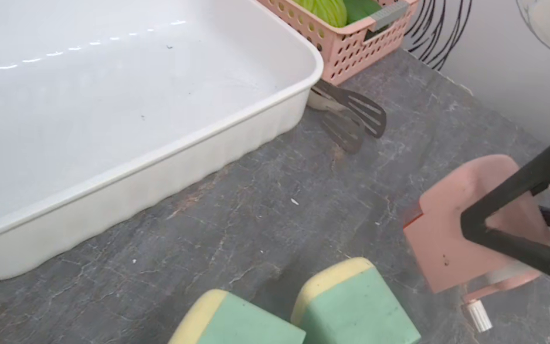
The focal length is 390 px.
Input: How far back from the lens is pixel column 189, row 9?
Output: Depth: 52.0 cm.
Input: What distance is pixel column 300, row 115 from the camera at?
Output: Its depth is about 42.6 cm.
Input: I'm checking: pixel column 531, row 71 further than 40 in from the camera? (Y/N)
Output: N
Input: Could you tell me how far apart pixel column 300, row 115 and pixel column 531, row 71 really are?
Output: About 36.0 cm apart.
